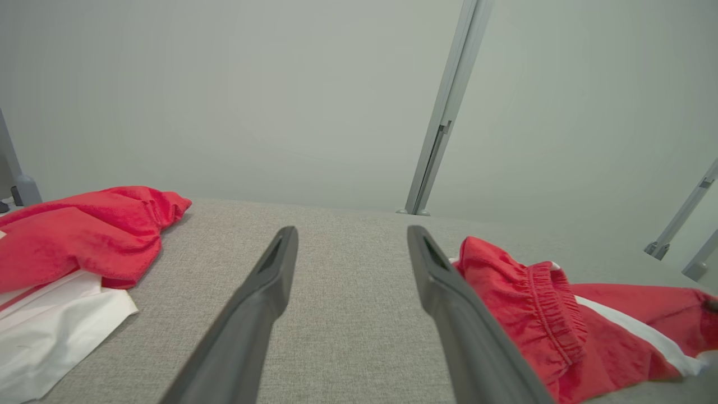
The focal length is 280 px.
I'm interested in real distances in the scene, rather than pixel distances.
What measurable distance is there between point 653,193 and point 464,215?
2.197 feet

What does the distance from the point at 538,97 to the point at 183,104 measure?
0.855 metres

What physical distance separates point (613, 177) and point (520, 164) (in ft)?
1.107

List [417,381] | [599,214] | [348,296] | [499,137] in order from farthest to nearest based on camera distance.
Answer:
[599,214] → [499,137] → [348,296] → [417,381]

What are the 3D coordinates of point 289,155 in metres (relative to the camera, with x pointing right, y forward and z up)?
(-0.167, 0.680, 0.095)

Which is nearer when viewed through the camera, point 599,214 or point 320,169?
point 320,169

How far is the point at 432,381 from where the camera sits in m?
0.206

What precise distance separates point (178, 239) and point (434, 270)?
325mm

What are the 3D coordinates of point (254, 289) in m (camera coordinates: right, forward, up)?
(-0.029, 0.076, -0.026)

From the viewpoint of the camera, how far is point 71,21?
1.618 ft

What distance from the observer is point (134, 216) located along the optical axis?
28.1cm

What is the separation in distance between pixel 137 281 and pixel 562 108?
942 mm

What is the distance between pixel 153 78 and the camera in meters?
0.562

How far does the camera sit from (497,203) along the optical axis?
842 millimetres

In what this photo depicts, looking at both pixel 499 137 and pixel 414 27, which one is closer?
pixel 414 27

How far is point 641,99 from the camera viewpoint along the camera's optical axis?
73.6 centimetres

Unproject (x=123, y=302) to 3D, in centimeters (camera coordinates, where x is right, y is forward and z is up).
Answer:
(-18.6, 21.2, -8.6)

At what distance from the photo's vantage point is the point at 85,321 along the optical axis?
18.9 cm

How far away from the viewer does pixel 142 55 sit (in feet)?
1.776

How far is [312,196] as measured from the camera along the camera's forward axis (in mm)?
737

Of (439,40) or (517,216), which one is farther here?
(517,216)

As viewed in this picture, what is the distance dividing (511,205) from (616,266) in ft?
1.394

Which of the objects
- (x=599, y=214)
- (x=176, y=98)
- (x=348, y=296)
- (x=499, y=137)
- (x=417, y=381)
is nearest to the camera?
(x=417, y=381)
